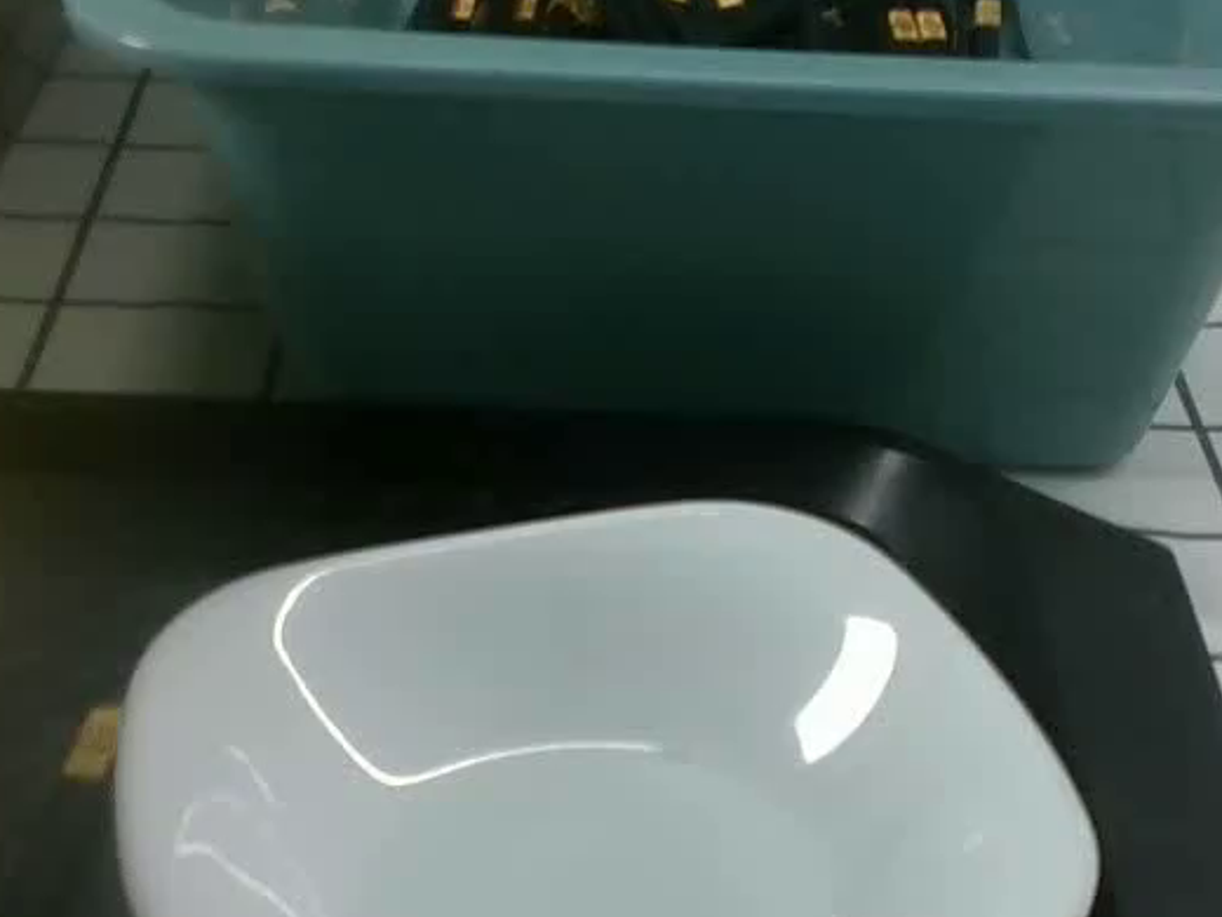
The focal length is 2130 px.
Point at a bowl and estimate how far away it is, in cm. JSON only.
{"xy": [609, 840], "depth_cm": 32.9}
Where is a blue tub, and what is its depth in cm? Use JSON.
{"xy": [912, 245], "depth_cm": 38.7}
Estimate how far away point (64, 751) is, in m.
0.348
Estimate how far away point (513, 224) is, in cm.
38.2
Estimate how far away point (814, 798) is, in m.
0.334
